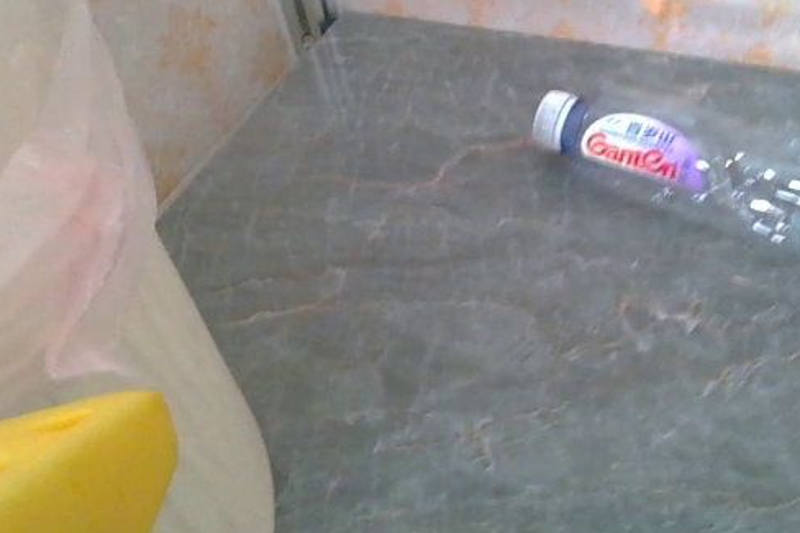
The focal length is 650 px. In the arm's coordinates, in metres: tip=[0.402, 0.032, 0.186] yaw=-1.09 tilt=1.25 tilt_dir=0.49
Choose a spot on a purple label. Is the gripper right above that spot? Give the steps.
Purple label: pixel (643, 146)
Where the gripper would land: below the image
Offset right in the image ≈ 0.070 m
Offset up in the image ≈ 0.197 m
Image right, in the arm's axes = (cos(yaw), sin(yaw)) = (cos(-1.09), sin(-1.09)) = (0.462, -0.887)
Image up, in the arm's axes = (-sin(yaw), cos(yaw)) = (0.887, 0.462)
Move = offset right * image right + offset up * image up = 0.070 * (0.462, -0.887) + 0.197 * (0.887, 0.462) = (0.207, 0.029) m
New position = tip + move = (0.402, 0.032) + (0.207, 0.029) = (0.609, 0.061) m
Length of the move = sqrt(0.207^2 + 0.029^2) = 0.209 m
Lined up (within 0.02 m)? 0.209 >= 0.02, so no
